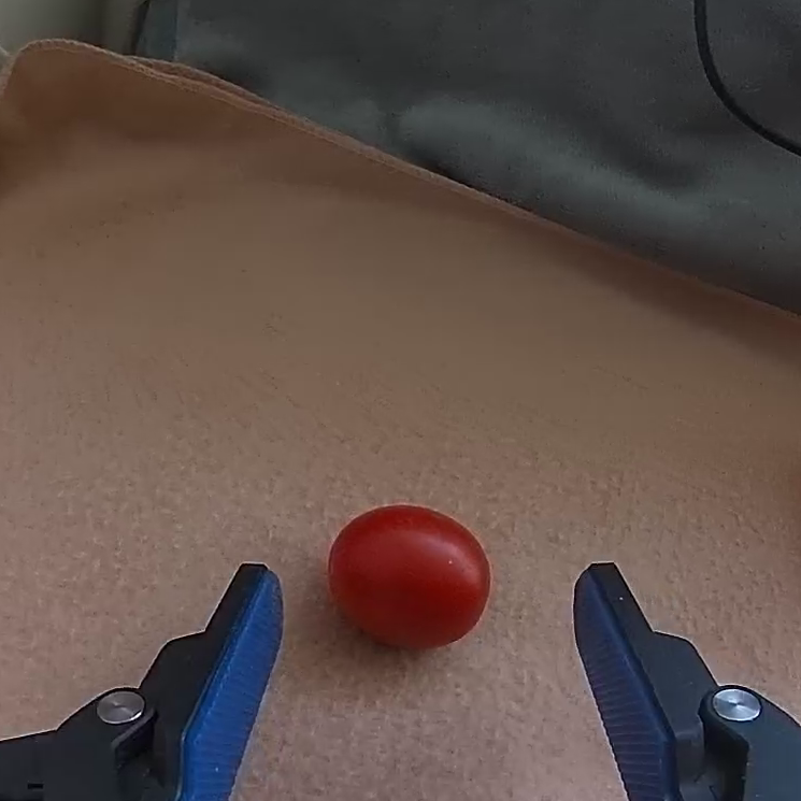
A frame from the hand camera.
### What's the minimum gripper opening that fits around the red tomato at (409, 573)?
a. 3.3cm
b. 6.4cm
a.

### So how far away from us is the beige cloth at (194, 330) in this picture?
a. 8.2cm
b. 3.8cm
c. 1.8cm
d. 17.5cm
d.

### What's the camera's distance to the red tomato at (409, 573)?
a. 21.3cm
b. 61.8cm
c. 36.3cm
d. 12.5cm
d.

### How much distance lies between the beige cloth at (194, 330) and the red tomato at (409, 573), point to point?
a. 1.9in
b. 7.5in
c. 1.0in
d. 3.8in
d.

